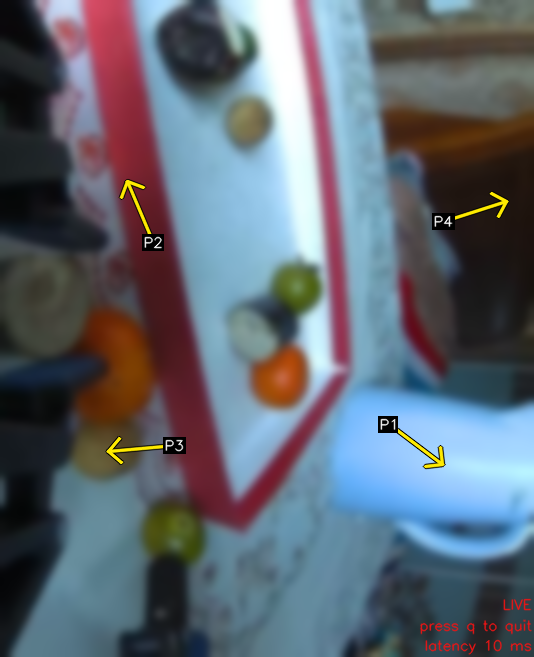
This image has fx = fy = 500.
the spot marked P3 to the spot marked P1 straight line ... 15.2 inches
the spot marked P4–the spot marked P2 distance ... 55.5 inches
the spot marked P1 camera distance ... 18.7 inches
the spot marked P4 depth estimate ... 52.7 inches
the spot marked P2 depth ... 7.8 inches
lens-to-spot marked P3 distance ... 7.2 inches
